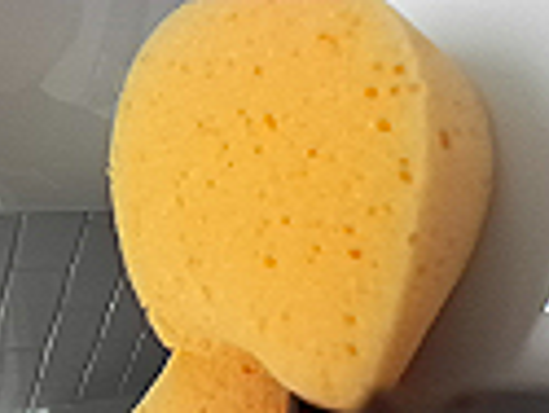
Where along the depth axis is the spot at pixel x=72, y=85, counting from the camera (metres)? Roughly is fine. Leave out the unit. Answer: 0.28
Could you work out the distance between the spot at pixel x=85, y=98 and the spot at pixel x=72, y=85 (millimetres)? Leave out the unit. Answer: 13
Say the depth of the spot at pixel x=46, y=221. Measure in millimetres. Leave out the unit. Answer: 512
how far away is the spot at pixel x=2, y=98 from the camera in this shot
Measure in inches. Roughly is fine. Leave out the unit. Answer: 10
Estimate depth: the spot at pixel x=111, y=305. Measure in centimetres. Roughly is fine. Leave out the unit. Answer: 65
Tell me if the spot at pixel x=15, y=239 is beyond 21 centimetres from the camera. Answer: Yes
